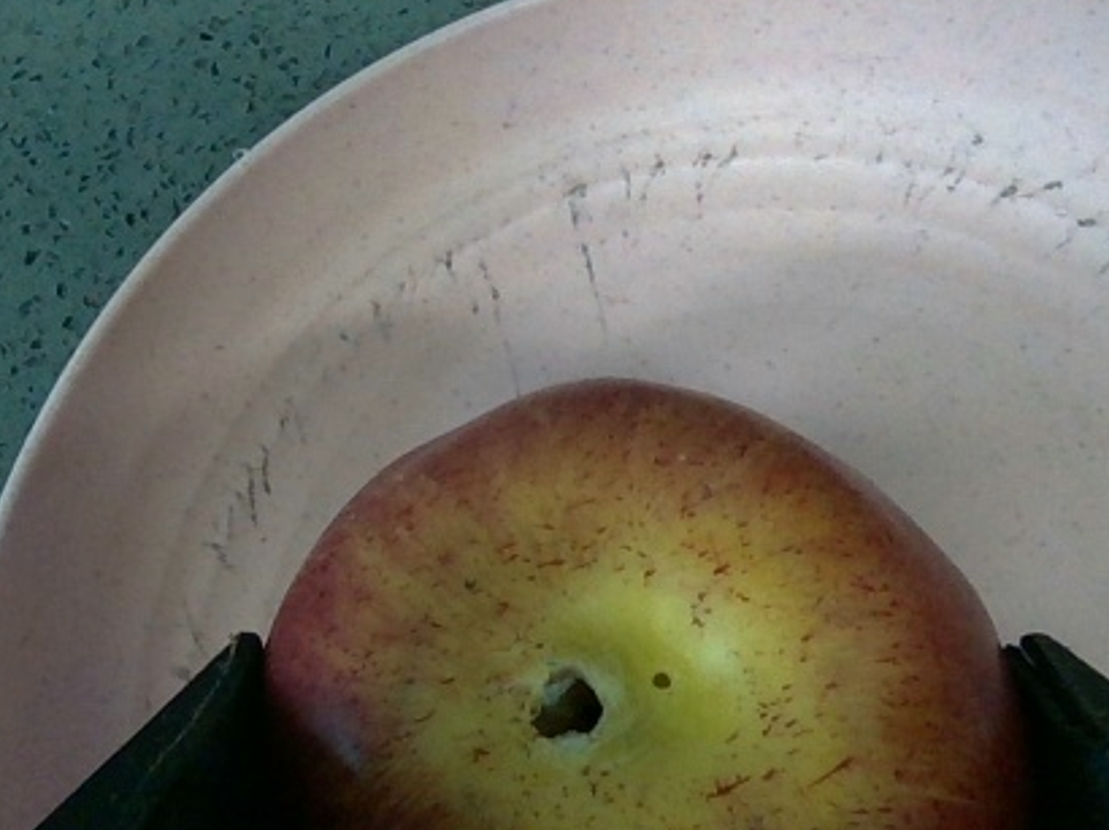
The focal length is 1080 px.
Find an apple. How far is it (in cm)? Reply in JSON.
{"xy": [650, 744], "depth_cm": 8.1}
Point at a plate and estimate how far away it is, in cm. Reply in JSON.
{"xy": [1029, 233], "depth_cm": 16.9}
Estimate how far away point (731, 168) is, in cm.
17.5
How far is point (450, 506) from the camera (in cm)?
9.1
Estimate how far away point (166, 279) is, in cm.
15.3
